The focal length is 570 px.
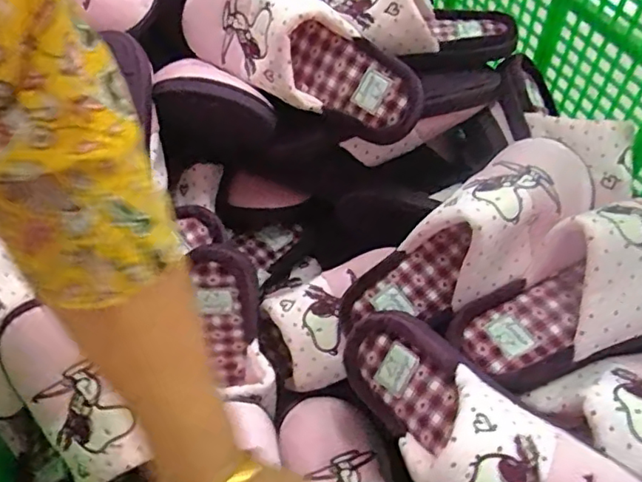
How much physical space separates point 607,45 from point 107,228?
46.3cm

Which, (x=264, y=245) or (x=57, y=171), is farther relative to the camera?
(x=264, y=245)

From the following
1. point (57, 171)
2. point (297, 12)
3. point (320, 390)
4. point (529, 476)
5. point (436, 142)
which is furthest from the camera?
point (436, 142)

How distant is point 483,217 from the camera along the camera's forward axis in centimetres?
42.3

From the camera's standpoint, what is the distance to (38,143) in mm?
256

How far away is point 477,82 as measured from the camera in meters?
0.56

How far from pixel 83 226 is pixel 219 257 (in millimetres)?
221

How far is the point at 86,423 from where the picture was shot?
41.6 cm

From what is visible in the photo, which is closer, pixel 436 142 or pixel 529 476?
pixel 529 476

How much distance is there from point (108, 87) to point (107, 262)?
0.09m

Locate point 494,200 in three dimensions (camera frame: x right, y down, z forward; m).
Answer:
(0.132, -0.031, 0.433)

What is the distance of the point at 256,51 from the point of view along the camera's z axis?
0.51 metres

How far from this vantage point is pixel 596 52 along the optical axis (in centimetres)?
52.5

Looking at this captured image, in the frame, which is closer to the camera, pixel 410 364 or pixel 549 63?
pixel 410 364

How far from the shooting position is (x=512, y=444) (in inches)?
12.88

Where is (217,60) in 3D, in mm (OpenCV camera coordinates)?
(-98, -169, 533)

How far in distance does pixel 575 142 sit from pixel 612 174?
0.143ft

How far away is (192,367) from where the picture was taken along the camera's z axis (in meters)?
0.30

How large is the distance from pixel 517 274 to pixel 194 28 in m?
0.38

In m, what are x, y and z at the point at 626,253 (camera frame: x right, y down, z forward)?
(0.218, 0.009, 0.404)

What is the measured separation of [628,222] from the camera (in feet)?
1.36

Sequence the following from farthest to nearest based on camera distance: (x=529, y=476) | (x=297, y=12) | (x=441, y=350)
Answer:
(x=297, y=12) → (x=441, y=350) → (x=529, y=476)

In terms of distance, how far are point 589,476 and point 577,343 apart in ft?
0.37
